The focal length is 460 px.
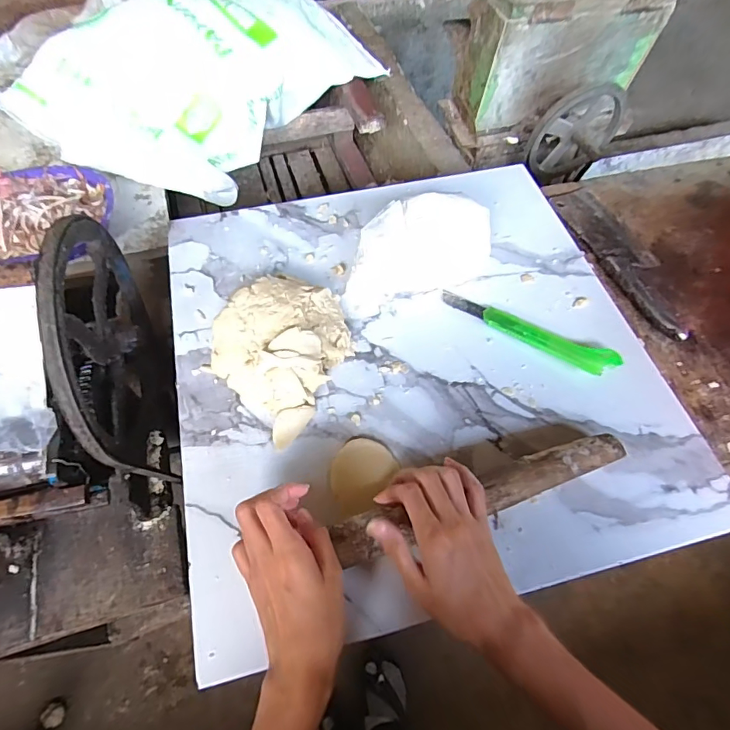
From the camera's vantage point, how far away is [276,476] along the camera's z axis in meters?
0.427

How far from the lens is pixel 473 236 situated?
0.521 metres

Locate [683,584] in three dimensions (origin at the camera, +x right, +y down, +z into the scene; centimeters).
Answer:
(81.7, 56.2, 125.0)

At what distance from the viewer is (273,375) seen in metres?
0.431

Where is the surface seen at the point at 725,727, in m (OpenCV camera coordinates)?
(0.839, 0.841, 1.154)

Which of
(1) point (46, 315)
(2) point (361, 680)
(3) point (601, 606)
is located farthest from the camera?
(3) point (601, 606)

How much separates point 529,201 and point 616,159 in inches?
55.88

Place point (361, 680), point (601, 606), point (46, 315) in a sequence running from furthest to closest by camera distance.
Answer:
point (601, 606) > point (361, 680) > point (46, 315)

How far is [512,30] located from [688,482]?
0.760 m

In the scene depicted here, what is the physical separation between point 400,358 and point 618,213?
1.250ft

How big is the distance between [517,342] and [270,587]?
341mm

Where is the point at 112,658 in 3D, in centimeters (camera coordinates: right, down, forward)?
(-56.0, 64.7, 103.5)

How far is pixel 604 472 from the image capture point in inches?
17.60

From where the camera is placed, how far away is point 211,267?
1.775 ft

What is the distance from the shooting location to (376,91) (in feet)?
3.613

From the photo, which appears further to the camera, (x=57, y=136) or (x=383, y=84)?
(x=383, y=84)

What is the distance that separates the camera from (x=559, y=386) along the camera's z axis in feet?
1.586

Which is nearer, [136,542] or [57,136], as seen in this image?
[136,542]

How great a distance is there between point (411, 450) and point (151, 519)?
1.263 feet

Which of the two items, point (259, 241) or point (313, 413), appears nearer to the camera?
point (313, 413)

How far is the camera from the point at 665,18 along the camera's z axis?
835mm

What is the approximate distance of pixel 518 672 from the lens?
0.321m

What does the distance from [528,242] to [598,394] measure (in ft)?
0.693
